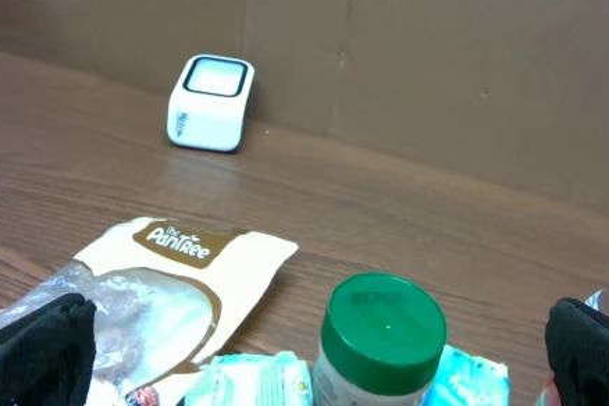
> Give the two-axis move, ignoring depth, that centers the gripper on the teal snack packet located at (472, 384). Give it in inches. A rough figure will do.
3 inches right, 7 inches down
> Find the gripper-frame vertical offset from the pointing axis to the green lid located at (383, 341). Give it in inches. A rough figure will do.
4 inches down
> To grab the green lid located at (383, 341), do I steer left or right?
Right
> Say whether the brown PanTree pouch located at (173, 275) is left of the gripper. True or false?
True
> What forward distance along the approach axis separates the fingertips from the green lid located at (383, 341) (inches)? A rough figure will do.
4 inches
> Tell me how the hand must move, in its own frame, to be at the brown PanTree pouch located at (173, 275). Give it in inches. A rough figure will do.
4 inches left, 5 inches down, 7 inches forward
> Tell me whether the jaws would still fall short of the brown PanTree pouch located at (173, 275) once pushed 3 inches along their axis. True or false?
True
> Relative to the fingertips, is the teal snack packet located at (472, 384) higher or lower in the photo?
Lower
